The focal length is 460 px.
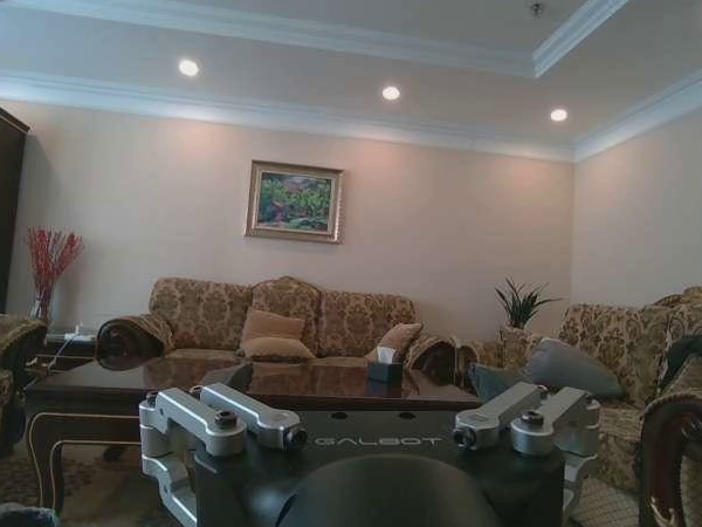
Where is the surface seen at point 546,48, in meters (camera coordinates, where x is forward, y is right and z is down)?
(3.073, 1.307, -1.434)

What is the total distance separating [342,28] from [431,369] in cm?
231.0

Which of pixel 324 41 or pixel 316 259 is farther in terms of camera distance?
pixel 316 259

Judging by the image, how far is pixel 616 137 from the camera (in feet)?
12.709

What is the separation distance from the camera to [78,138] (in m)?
3.639

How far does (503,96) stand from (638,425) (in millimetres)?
2618

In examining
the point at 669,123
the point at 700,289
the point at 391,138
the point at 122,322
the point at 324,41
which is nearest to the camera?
the point at 700,289

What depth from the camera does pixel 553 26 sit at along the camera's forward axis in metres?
2.866

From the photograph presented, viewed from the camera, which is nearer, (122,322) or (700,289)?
(700,289)

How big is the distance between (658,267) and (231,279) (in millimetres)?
3223

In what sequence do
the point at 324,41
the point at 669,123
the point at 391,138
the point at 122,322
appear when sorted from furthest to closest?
1. the point at 391,138
2. the point at 669,123
3. the point at 324,41
4. the point at 122,322

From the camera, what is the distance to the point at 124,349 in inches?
107.74

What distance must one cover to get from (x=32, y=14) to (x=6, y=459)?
8.518ft

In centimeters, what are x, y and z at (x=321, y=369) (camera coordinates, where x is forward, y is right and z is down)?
(235.6, -15.4, 54.6)

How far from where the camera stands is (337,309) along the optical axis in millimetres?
3572

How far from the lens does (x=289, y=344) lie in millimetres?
2958

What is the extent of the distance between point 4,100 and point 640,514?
4.753 m

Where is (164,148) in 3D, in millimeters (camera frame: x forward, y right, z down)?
(3748, -1544, -955)

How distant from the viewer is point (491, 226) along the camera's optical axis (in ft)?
13.684

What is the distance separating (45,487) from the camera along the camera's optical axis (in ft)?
5.003

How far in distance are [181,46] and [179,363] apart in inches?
85.38

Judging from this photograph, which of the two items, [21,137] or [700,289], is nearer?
[700,289]

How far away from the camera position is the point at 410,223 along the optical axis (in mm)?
4045
